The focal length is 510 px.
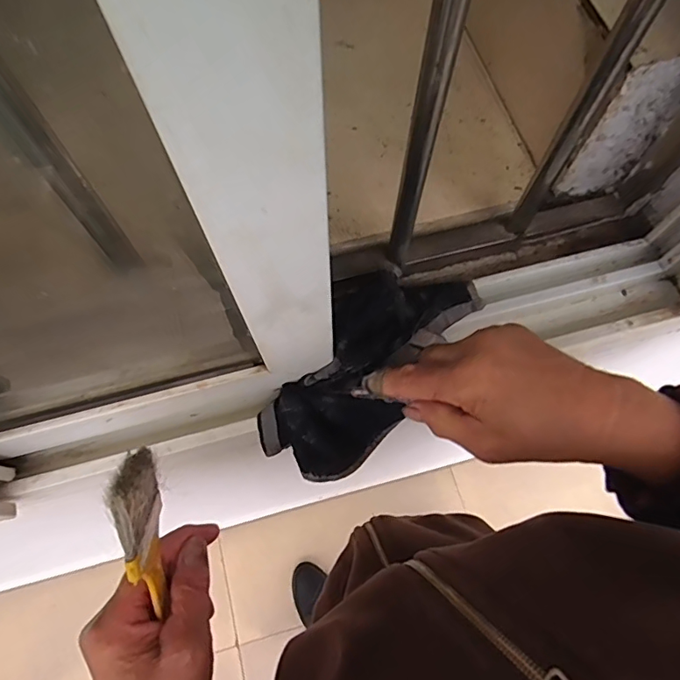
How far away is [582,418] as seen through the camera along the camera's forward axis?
274 millimetres

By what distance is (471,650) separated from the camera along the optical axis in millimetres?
217

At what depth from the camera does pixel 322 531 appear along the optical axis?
1.218 metres

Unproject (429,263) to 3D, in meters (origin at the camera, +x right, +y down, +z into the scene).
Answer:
(0.088, -0.075, 0.494)

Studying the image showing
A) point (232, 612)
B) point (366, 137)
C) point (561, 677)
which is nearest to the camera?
point (561, 677)

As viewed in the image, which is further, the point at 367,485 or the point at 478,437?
the point at 367,485

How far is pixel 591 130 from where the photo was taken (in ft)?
1.442

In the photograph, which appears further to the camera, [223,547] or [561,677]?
[223,547]

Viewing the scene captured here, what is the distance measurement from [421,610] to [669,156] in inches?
16.93

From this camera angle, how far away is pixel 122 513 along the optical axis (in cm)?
24.5

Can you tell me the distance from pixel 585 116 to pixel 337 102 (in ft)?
0.901

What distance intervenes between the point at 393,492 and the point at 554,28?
38.37 inches

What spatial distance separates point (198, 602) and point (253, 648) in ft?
3.302

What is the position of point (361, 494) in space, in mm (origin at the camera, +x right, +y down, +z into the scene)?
(52, 374, 1226)

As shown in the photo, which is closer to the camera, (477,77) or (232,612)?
(477,77)

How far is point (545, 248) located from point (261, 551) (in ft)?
3.233

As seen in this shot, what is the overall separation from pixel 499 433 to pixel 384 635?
0.398 ft

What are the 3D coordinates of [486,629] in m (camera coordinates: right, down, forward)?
(0.064, 0.126, 0.221)

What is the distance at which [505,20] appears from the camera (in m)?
0.569

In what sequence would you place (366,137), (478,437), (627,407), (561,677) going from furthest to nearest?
1. (366,137)
2. (478,437)
3. (627,407)
4. (561,677)

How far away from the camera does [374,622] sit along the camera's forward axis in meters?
0.268

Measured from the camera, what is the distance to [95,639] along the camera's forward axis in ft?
0.882

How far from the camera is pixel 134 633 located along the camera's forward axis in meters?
0.274
